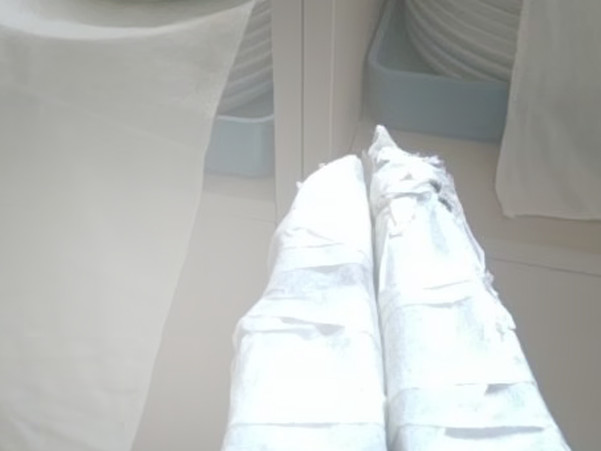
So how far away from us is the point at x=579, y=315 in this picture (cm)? 48.1
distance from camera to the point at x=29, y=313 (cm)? 55.7
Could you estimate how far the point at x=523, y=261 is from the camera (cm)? 47.0
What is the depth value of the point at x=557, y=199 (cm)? 47.9
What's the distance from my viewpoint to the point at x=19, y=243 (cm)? 53.3
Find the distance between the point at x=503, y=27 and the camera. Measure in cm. 48.6
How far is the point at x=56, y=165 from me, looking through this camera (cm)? 50.2
